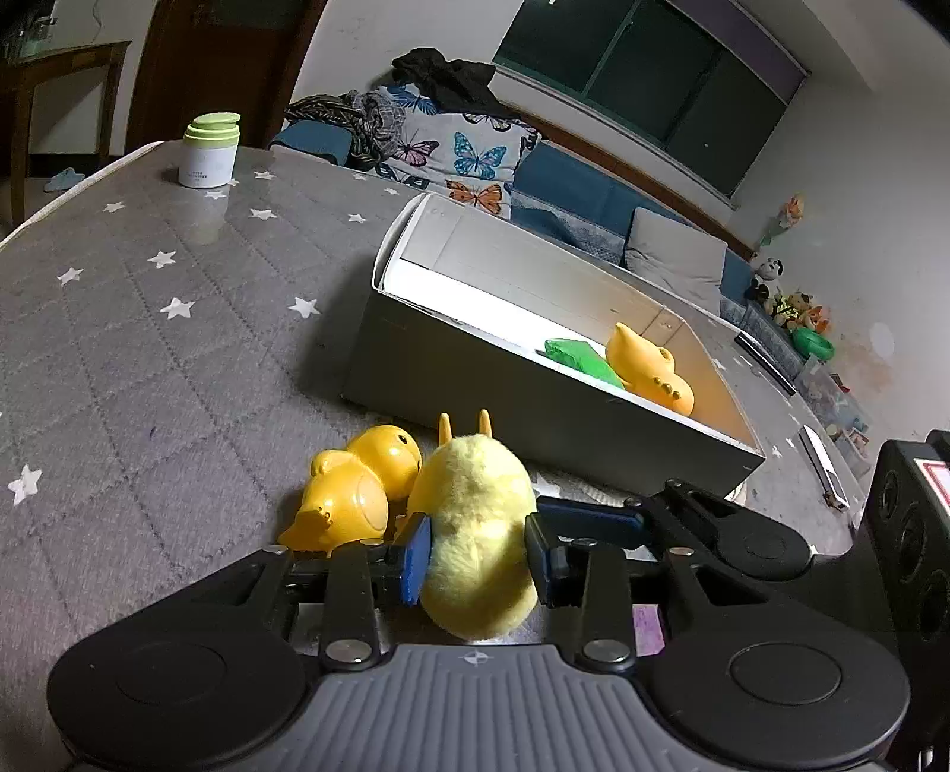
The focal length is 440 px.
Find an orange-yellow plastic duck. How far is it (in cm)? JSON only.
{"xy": [357, 487], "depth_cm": 15.6}
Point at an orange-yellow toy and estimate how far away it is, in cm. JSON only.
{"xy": [651, 369], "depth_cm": 33.2}
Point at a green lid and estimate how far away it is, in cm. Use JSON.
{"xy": [212, 130], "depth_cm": 30.0}
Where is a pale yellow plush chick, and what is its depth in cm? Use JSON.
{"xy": [475, 523], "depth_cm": 13.4}
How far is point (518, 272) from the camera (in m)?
0.364
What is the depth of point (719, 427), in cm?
31.0
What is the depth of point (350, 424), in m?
0.223
